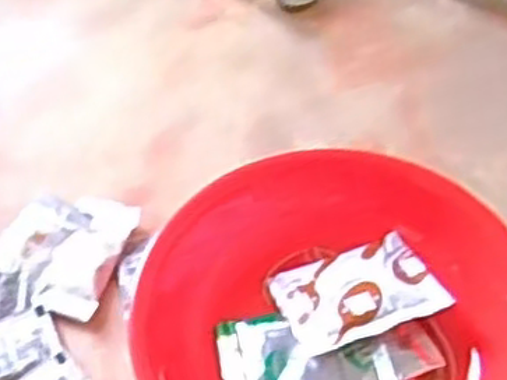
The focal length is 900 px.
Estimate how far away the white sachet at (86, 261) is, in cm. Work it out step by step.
Endpoints: (103, 199), (71, 320)
Real span: about 6.7 cm
Apparent span = sqrt((103 - 71)^2 + (320 - 199)^2) = 125 px
Depth = focal length * real span / apparent span = 900 * 6.7 / 125 = 48.2 cm
